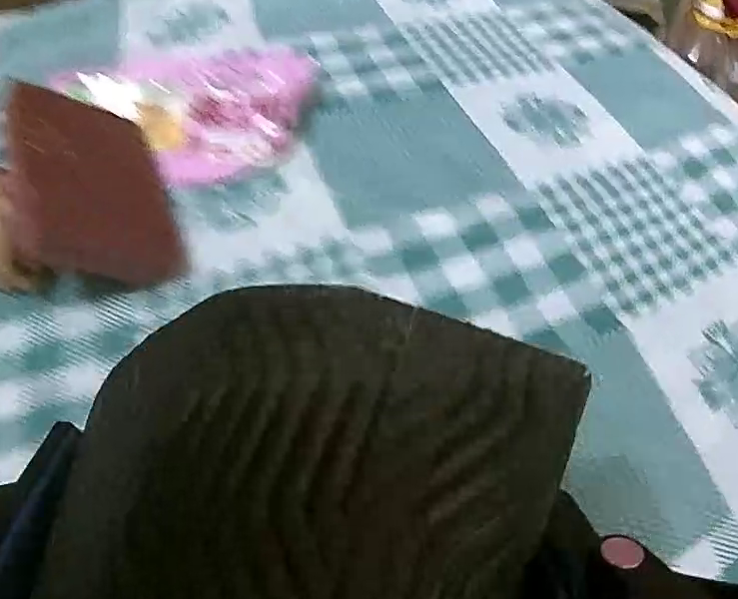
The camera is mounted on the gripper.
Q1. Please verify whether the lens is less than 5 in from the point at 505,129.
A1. No.

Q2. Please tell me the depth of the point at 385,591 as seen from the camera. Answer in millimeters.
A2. 69 mm.

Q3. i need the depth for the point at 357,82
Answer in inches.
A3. 11.5 in.

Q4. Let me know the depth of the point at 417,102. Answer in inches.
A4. 11.1 in.

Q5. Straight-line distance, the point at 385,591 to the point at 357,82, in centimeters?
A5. 26.4 cm.

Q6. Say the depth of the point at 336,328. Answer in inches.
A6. 3.3 in.

